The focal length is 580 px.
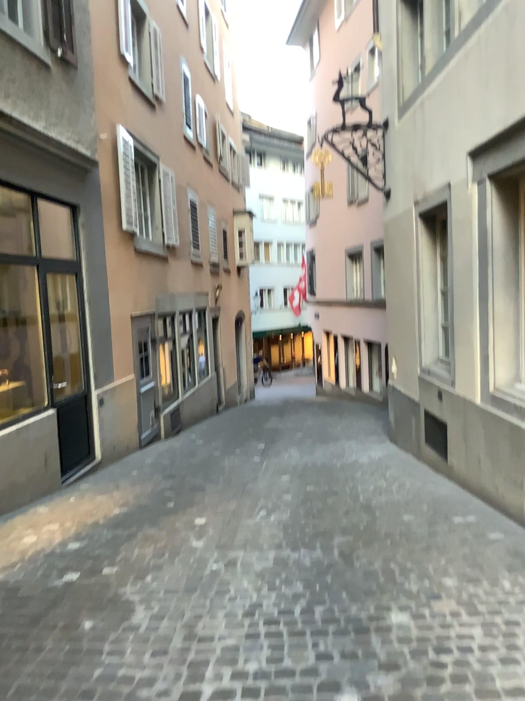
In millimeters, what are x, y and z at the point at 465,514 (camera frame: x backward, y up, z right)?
(-4082, -1208, 1431)

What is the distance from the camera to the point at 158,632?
9.26ft

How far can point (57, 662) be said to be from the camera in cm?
262

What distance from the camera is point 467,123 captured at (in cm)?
468

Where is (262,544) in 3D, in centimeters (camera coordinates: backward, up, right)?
(-390, -136, 1)

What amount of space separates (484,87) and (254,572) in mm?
3830

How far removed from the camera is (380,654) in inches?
98.8

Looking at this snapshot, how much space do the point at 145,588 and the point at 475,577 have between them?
6.11 ft

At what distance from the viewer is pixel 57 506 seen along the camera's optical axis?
15.4 ft

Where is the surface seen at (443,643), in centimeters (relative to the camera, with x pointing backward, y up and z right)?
(-259, -134, 81)

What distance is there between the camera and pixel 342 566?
11.4 feet

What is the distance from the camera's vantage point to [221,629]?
2.81m

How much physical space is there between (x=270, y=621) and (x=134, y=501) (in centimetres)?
227

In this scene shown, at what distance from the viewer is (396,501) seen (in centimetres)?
450

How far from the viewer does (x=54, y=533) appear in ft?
13.8
